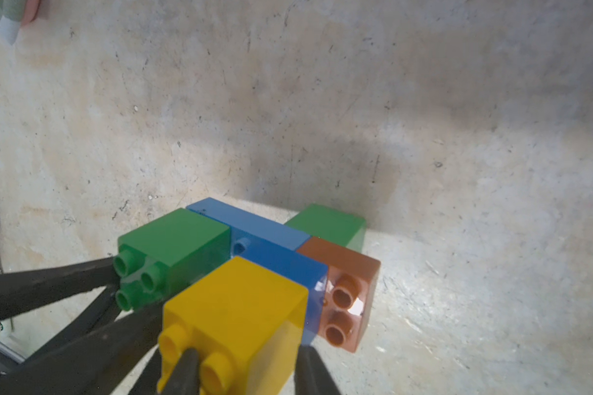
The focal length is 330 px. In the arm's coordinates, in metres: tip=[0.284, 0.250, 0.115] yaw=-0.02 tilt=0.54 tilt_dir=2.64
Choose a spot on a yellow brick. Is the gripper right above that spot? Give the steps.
Yellow brick: pixel (236, 307)
Where the gripper would land: (255, 354)
Gap right in the image ≈ -0.006 m
Gap up in the image ≈ 0.013 m
Image right, in the arm's axes = (cos(yaw), sin(yaw)) = (cos(-0.02), sin(-0.02)) = (1.000, -0.020)
Image up, in the arm's axes = (-sin(yaw), cos(yaw)) = (0.020, 1.000)
Move = gap right · image right + gap up · image up = -0.006 · (1.000, -0.020) + 0.013 · (0.020, 1.000) = (-0.006, 0.013) m
Goal = tip + move = (0.284, 0.250) + (-0.006, 0.013) = (0.278, 0.263) m
Distance to move = √((-0.006)² + 0.013²) = 0.014 m
Lined up (within 0.02 m)? 0.014 < 0.02, so yes
